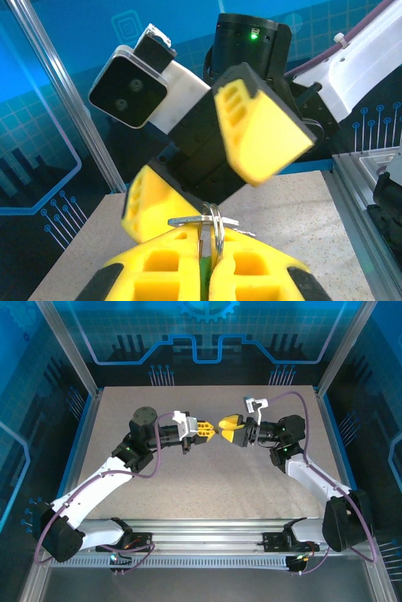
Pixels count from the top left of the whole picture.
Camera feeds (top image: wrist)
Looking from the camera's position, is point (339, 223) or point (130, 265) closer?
point (130, 265)

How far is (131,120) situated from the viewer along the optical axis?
172 millimetres

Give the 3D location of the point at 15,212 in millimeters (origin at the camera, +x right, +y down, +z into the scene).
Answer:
(-431, 147, 564)

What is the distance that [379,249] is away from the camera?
437 millimetres

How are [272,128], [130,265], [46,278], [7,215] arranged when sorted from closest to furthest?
[130,265] < [272,128] < [7,215] < [46,278]

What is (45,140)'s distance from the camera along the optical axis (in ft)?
2.164

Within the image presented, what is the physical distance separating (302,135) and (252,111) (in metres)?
0.023

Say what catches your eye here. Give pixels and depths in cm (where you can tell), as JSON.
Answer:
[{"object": "keyring", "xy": [215, 226]}, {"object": "green-headed key", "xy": [204, 276]}, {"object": "green light", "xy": [253, 36], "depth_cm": 20.5}]

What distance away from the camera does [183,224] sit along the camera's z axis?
0.088 meters

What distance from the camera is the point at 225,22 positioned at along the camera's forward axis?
0.211m

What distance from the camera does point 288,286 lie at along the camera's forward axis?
5.5cm

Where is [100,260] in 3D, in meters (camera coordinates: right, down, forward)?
(-0.248, 0.273, 0.600)

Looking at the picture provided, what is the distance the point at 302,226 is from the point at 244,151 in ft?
1.652

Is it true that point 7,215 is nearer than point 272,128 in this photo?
No

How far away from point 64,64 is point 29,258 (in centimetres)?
52.7

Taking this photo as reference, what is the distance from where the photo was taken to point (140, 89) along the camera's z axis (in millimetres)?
161

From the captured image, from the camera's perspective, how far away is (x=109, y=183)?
0.876 m

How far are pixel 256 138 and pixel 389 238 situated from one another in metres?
0.496
